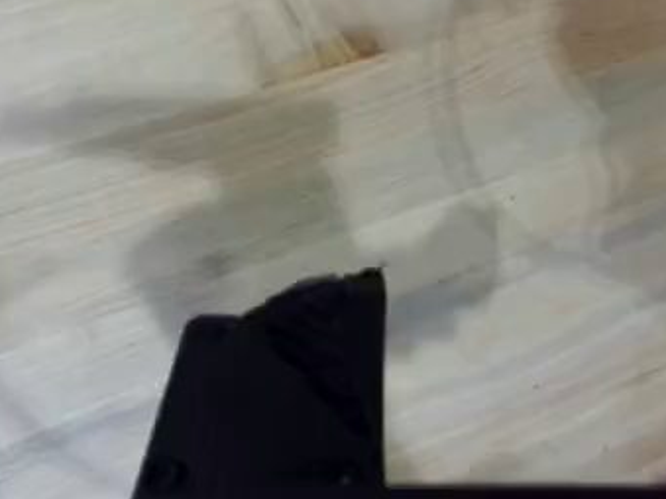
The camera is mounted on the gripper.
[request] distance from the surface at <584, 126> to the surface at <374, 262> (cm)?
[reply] The distance of the surface at <584, 126> from the surface at <374, 262> is about 16.0 cm.
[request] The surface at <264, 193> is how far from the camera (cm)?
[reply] The estimated depth of the surface at <264, 193> from the camera is 40.6 cm.
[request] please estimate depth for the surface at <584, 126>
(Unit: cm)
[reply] The surface at <584, 126> appears at a camera distance of 44.1 cm.
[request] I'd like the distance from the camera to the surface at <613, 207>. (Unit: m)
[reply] The surface at <613, 207> sits 0.451 m from the camera.
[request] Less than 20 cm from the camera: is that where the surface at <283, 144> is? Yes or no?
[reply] no
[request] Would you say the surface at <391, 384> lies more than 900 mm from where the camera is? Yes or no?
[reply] no
